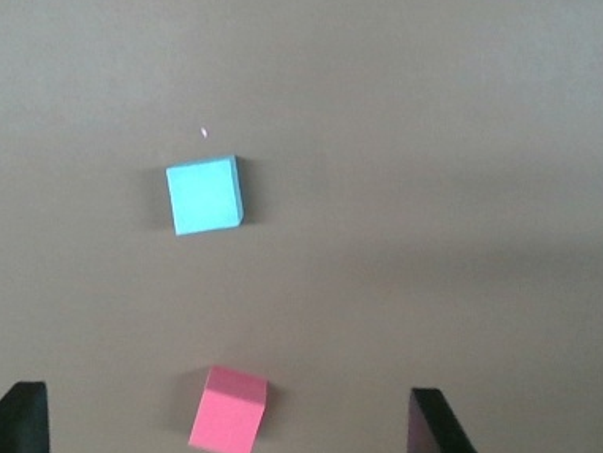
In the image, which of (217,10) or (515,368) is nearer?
(217,10)

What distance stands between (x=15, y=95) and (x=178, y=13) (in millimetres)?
183

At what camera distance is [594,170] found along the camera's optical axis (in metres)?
0.627

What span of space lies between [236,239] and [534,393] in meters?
0.354

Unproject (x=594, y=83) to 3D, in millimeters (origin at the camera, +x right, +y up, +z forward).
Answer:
(288, 142, 610)

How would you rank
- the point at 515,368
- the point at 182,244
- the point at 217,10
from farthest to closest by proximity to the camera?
the point at 515,368 > the point at 182,244 > the point at 217,10

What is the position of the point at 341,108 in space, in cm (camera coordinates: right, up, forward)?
(3.9, 11.7, 60.5)

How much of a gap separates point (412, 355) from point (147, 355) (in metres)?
0.277

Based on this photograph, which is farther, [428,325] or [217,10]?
[428,325]

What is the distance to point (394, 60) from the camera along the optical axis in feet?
1.961

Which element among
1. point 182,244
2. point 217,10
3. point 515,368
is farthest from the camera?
point 515,368

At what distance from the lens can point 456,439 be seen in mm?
129

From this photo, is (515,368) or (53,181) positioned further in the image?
(515,368)

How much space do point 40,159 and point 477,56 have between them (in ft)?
1.463

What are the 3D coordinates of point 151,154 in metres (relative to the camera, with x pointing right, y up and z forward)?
(-0.151, 0.072, 0.605)

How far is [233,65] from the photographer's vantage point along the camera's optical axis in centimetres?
59.1

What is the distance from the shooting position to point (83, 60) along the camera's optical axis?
0.584 meters

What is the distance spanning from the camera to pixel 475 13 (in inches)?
23.30

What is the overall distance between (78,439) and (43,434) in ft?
1.868

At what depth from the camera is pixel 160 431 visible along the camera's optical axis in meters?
0.663

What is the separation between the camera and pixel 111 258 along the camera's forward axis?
2.048 feet

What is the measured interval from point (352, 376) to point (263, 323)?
10.9 cm

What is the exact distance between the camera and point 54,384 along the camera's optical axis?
64.8 cm
